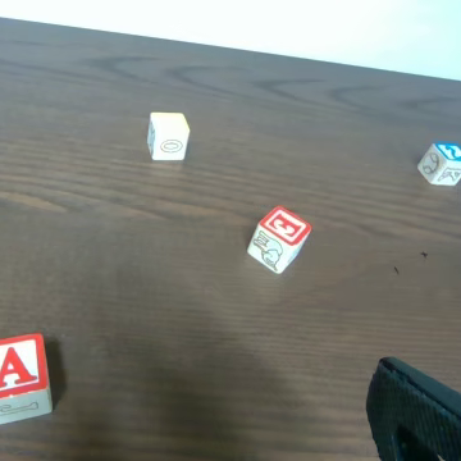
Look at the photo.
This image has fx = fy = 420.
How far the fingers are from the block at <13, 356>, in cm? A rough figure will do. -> Close to 13 cm.
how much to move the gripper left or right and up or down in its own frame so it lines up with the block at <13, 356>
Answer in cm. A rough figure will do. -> Shift 8 cm to the left and 7 cm down.
